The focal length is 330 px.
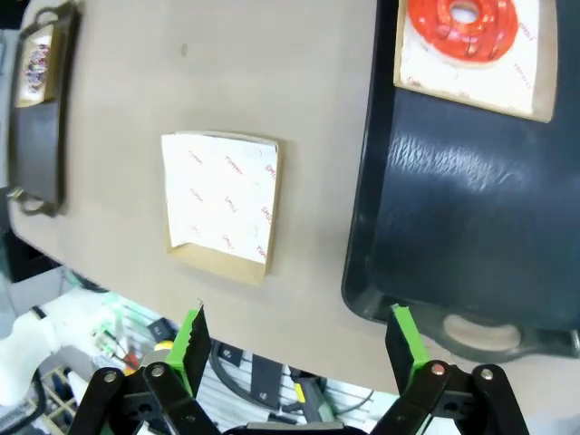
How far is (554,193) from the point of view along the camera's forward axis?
222 millimetres

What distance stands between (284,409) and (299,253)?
1.369 feet

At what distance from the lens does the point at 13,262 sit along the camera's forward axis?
103.9cm

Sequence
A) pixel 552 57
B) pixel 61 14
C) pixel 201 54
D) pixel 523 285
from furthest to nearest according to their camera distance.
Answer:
pixel 61 14, pixel 201 54, pixel 523 285, pixel 552 57

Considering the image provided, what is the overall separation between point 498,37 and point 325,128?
175mm

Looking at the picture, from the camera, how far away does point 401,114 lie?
0.855 ft

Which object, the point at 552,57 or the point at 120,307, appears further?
the point at 120,307

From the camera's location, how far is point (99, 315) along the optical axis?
2.222ft

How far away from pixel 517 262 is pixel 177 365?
11.21 inches

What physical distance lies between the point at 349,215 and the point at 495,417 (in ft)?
0.80

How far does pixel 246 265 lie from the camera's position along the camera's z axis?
34.8 cm

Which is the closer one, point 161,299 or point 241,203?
point 241,203

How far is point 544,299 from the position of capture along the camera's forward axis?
0.797 ft

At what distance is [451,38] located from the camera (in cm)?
20.1

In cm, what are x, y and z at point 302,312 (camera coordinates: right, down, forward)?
(1.2, 9.4, 34.7)

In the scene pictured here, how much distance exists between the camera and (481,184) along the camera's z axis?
0.25m

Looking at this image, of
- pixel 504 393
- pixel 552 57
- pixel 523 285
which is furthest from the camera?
pixel 523 285

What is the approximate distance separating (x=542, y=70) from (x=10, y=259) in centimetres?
164.8

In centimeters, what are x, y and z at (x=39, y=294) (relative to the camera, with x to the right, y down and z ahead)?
(-236.2, 64.3, 239.9)

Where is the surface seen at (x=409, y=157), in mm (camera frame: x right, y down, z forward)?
(102, -59, 267)

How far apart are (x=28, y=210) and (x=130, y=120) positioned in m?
0.35

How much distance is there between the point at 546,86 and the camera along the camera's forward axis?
0.637 ft
